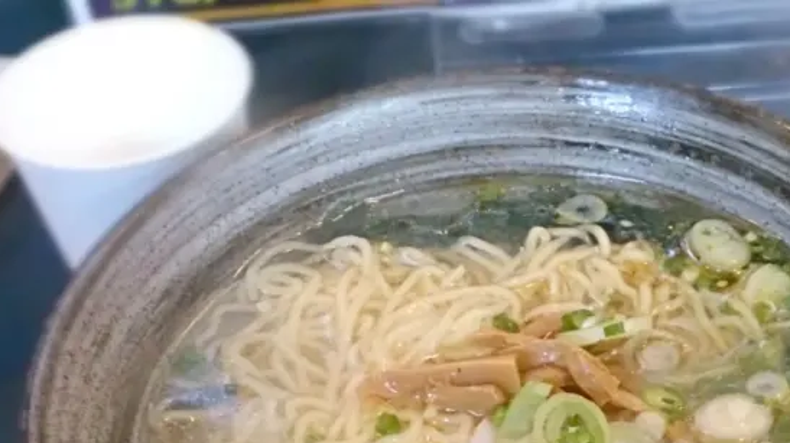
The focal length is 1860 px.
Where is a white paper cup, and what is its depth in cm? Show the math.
Pixel: (114, 117)
Edges: (19, 175), (239, 45)
Apparent span = √((239 - 19)² + (175 - 45)²) = 256 px
Actual span ≈ 7.5 cm
Distance = focal length · actual span / apparent span = 1860 · 7.5 / 256 = 54.5 cm
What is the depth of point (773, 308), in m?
0.497
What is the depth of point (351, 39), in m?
0.660
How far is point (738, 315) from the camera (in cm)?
50.3
